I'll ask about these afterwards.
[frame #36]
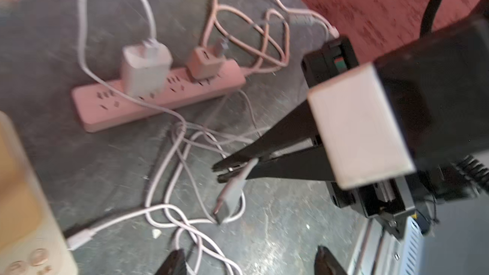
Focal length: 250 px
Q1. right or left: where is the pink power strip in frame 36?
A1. left

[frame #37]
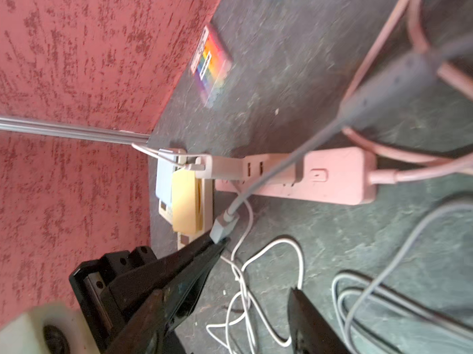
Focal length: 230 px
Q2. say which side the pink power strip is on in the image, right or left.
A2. right

